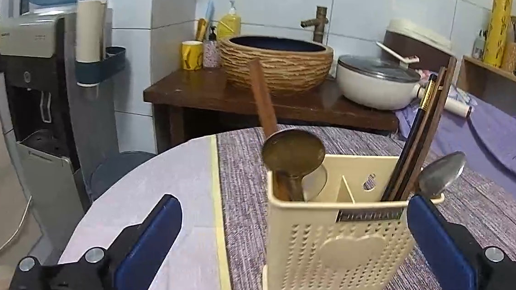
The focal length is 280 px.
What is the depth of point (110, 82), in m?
0.827
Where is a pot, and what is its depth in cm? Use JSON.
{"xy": [373, 82], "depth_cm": 80.4}
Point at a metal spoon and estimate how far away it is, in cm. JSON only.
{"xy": [292, 152], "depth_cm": 19.7}
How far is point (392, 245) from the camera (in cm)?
21.7
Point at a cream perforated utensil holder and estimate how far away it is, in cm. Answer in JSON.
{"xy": [335, 249], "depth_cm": 20.8}
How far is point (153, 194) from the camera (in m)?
0.376
